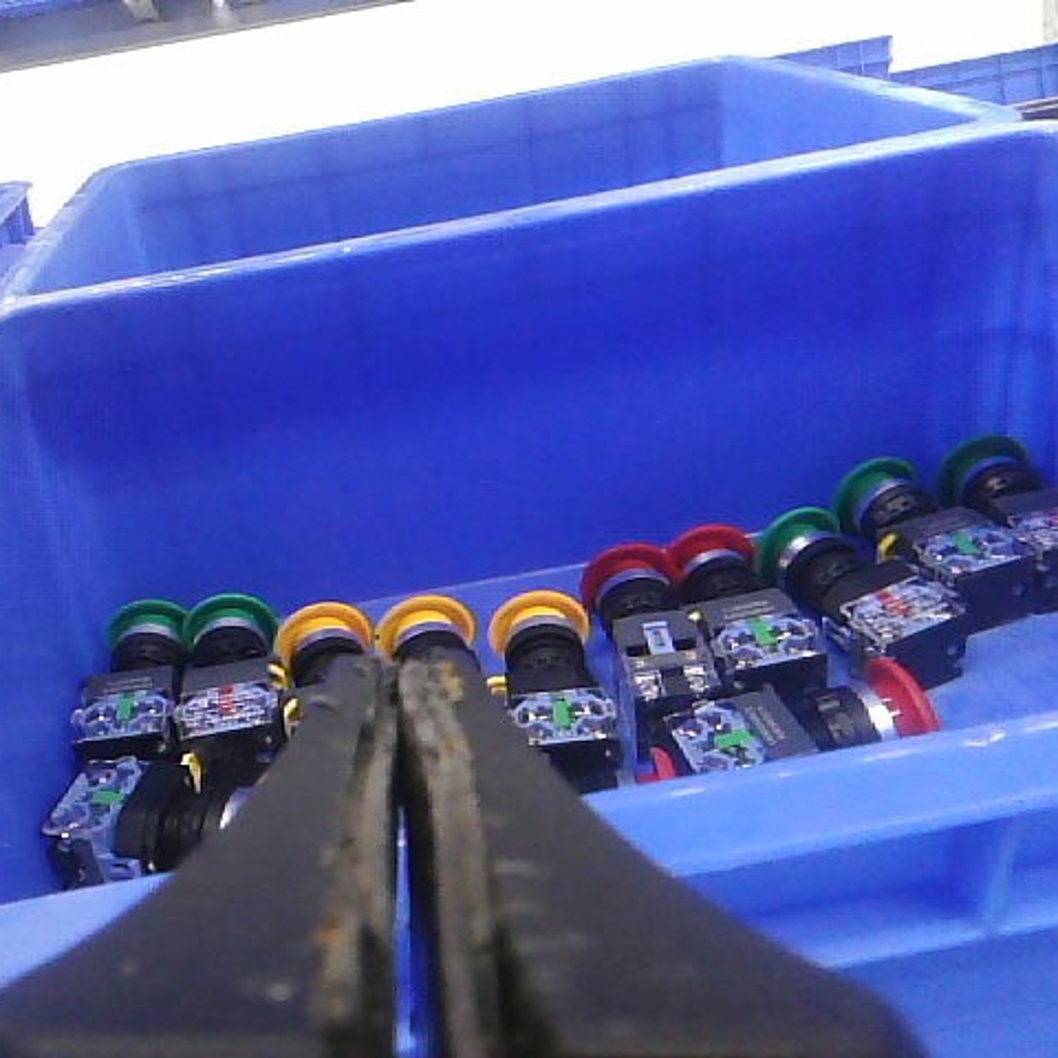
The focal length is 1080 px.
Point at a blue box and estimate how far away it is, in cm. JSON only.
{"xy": [208, 208], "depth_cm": 71.8}
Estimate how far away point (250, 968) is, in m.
0.06
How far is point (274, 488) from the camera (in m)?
0.45
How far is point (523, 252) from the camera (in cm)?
41.5
